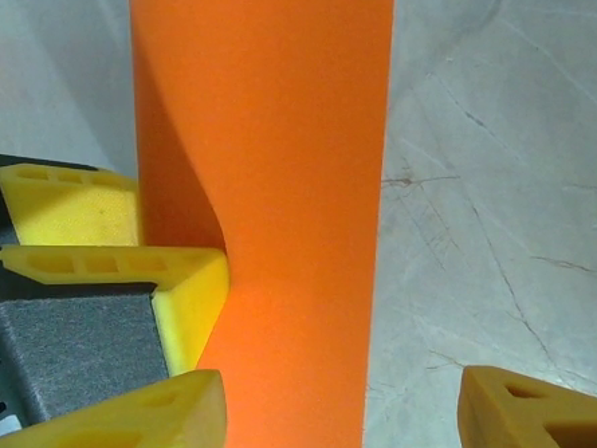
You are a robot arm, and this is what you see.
the spot at (184, 113) distance from viewpoint - 6.5 inches.
the spot at (193, 51) distance from viewpoint - 6.2 inches.
the spot at (325, 94) distance from viewpoint - 5.5 inches.
the spot at (173, 15) distance from viewpoint - 6.3 inches.
the spot at (82, 239) distance from viewpoint - 7.4 inches.
the spot at (191, 400) distance from viewpoint - 3.2 inches.
measured depth of the spot at (204, 11) - 6.1 inches.
the spot at (82, 239) distance from the spot at (184, 113) - 2.4 inches.
